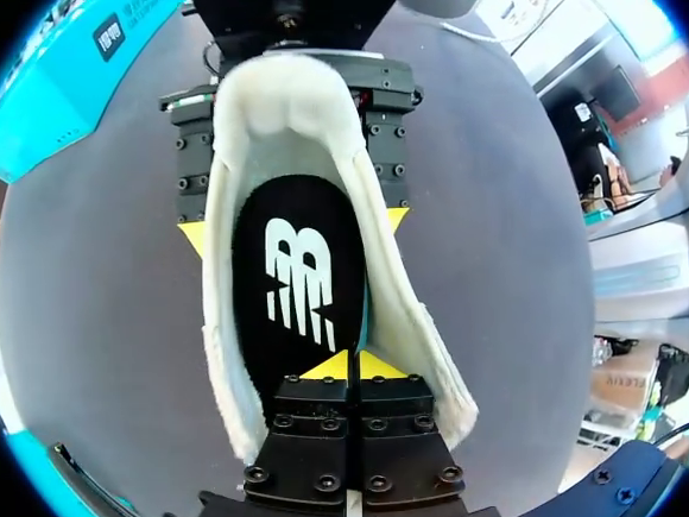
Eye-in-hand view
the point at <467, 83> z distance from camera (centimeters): 24
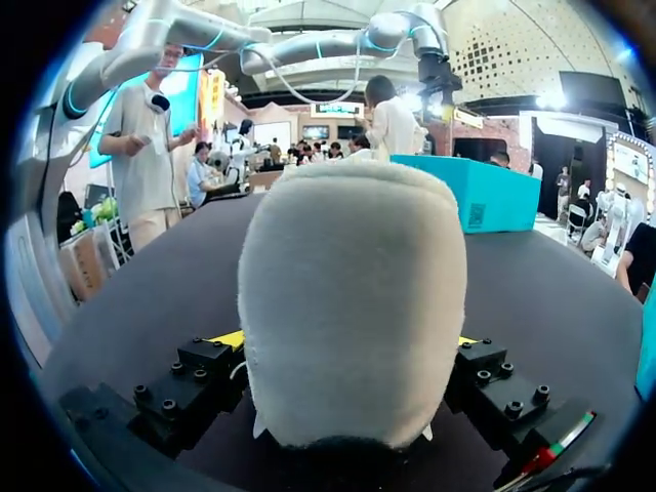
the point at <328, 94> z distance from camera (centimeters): 544
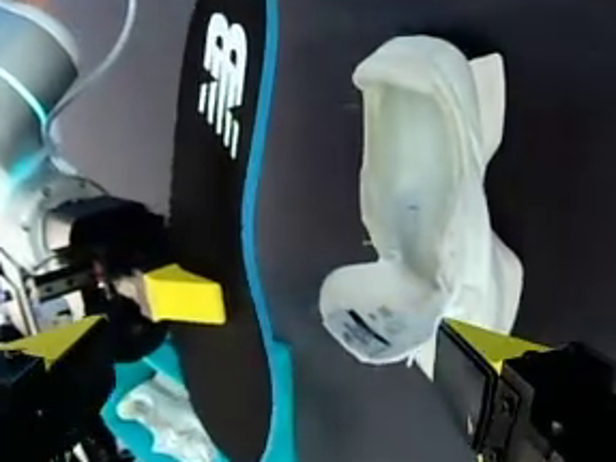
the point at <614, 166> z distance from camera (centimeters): 28
